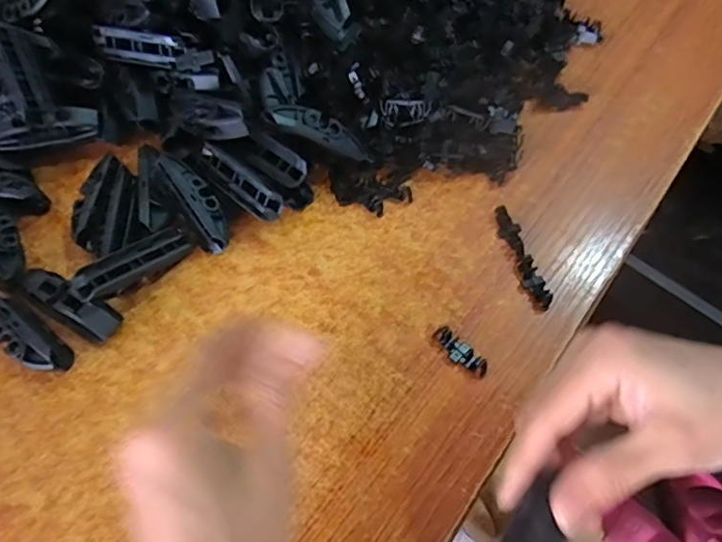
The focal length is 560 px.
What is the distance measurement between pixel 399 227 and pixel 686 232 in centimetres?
57.9

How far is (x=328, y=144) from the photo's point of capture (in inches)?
13.97

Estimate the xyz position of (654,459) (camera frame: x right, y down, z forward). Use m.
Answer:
(0.113, 0.073, 0.215)

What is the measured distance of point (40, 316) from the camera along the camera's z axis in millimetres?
339

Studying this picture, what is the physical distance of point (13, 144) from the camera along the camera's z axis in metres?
0.384

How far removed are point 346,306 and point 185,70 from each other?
0.190 m

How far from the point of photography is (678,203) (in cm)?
78.2

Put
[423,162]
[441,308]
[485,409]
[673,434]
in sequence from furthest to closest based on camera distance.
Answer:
[423,162]
[441,308]
[485,409]
[673,434]

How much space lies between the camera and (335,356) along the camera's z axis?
323 millimetres

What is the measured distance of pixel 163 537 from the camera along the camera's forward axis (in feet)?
0.610

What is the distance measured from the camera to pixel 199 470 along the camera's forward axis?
19.2 centimetres

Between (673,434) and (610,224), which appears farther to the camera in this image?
(610,224)

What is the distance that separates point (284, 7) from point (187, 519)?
299 mm

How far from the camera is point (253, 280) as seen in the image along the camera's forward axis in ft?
1.145

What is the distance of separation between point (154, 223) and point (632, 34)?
0.387 m

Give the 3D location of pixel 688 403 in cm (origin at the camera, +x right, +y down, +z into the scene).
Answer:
(12.7, 5.1, 21.5)

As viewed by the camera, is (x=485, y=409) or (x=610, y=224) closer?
(x=485, y=409)

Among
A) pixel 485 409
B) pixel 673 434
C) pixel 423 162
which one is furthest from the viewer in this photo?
pixel 423 162

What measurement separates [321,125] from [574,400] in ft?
0.735

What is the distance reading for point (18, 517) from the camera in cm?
28.6

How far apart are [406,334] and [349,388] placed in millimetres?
46

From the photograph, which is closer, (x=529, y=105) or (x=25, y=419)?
(x=25, y=419)

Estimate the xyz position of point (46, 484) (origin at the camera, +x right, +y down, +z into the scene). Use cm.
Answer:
(-16.5, 11.2, 29.4)
